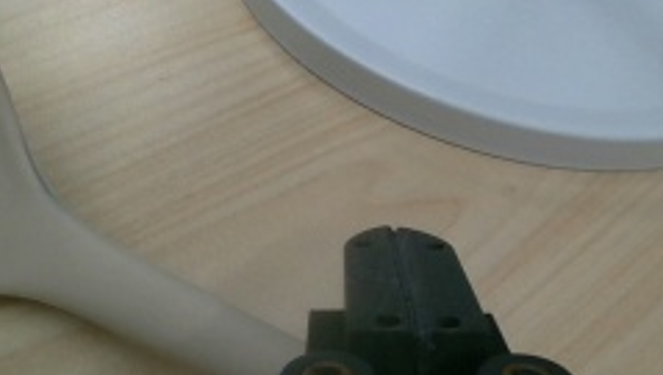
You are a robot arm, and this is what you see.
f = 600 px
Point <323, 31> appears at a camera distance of 16.3 cm.
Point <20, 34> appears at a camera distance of 16.6 cm.
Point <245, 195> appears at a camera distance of 14.2 cm.
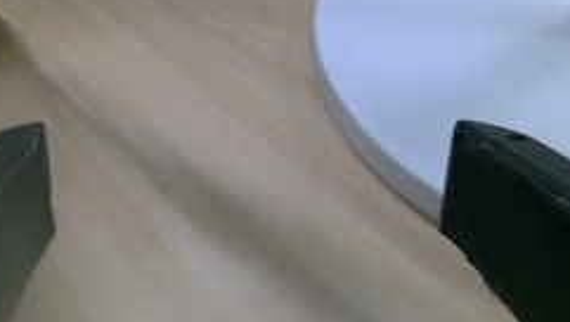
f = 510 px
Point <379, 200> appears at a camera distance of 16.7 cm.
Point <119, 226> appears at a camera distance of 16.3 cm.
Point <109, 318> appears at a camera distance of 14.5 cm.
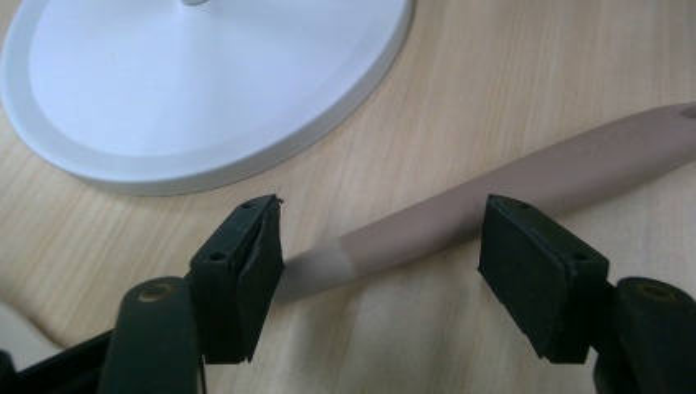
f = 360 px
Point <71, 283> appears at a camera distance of 13.3 cm.
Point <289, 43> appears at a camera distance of 15.0 cm.
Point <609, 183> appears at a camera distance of 10.8 cm.
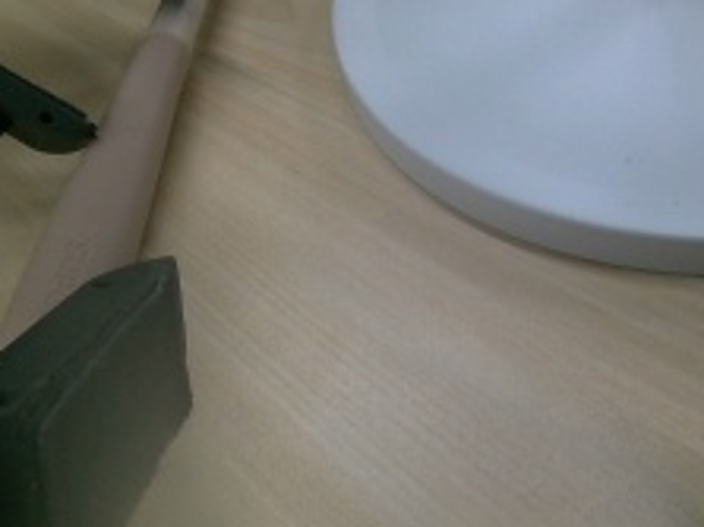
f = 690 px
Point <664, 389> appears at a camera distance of 12.7 cm.
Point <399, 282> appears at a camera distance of 15.6 cm.
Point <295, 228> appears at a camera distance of 17.3 cm.
